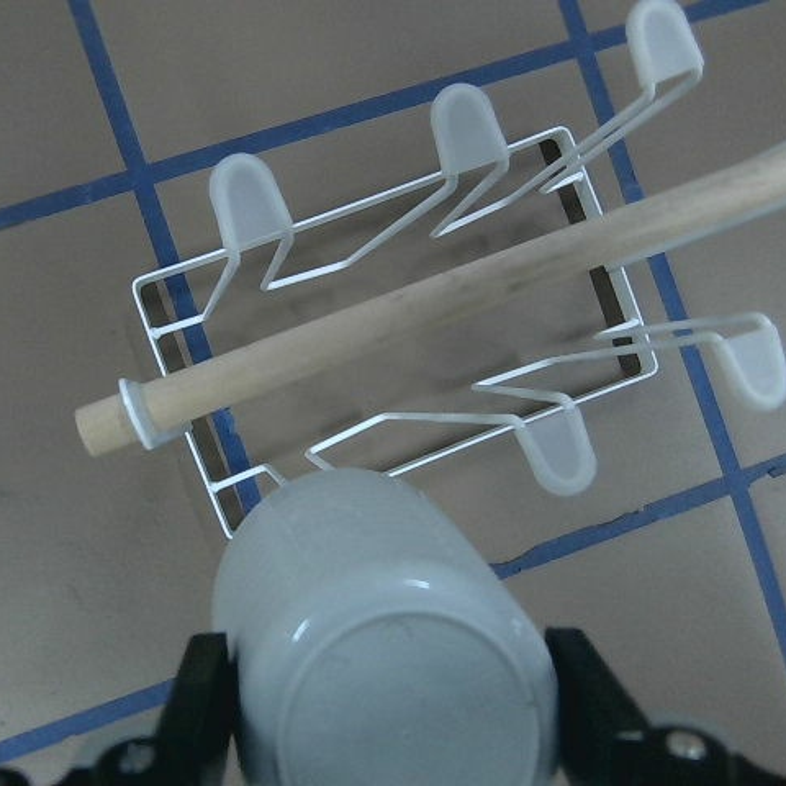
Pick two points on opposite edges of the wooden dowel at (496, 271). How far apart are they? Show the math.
Actual size ≈ 1.2 cm
Edges: (491, 256), (507, 299)
Size in pixels = sqrt((507 - 491)^2 + (299 - 256)^2) = 46 px
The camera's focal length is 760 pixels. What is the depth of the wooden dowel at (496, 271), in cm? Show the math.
Distance = focal length * actual size / size in pixels = 760 * 1.2 / 46 = 19.8 cm
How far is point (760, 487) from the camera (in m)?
0.40
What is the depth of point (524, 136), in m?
0.39
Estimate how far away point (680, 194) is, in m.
0.21
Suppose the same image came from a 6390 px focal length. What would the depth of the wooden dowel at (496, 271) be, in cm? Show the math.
Distance = focal length * actual size / size in pixels = 6390 * 1.2 / 46 = 166.7 cm
